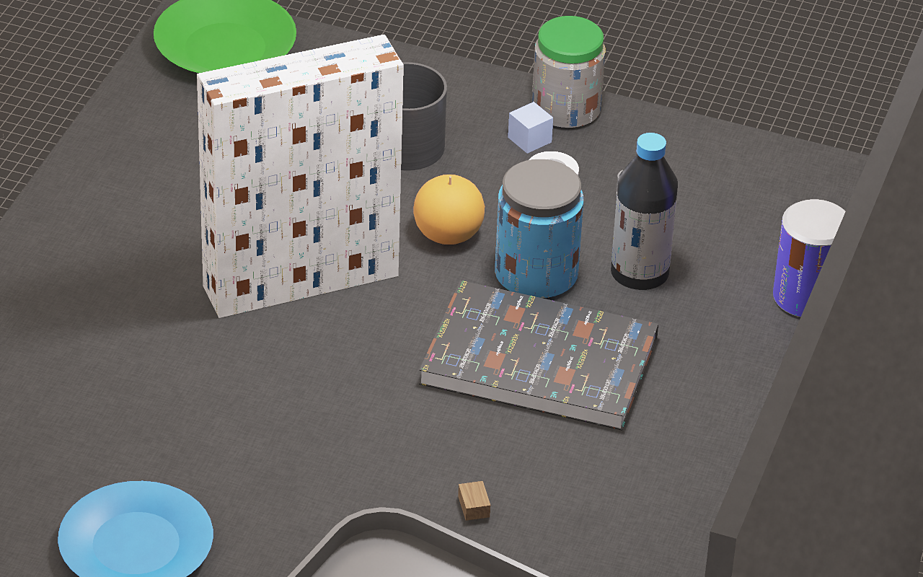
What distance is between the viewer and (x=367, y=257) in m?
3.38

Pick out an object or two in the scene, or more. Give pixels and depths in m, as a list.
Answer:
- book [539,355]: 3.302 m
- can [803,251]: 3.326 m

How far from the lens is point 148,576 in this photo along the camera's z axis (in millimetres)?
3064

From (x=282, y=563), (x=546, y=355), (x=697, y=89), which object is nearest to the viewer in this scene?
(x=282, y=563)

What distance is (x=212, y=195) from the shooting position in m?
3.26

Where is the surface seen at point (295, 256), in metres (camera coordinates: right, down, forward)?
(-0.174, -0.034, 3.343)

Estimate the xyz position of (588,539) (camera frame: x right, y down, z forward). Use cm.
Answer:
(12.4, 24.6, 313.3)

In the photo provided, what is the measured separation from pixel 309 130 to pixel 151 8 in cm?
215.0

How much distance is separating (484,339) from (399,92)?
0.27 m

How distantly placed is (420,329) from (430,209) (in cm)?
14.1

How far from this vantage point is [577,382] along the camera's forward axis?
327.2cm

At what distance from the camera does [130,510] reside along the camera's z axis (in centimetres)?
313.6

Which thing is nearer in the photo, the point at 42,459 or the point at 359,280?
the point at 42,459

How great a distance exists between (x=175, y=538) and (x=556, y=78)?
76.6cm

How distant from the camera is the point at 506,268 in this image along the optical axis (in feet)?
11.10

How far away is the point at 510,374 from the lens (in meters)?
3.28

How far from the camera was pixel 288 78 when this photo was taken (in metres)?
3.21

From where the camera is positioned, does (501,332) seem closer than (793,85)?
Yes
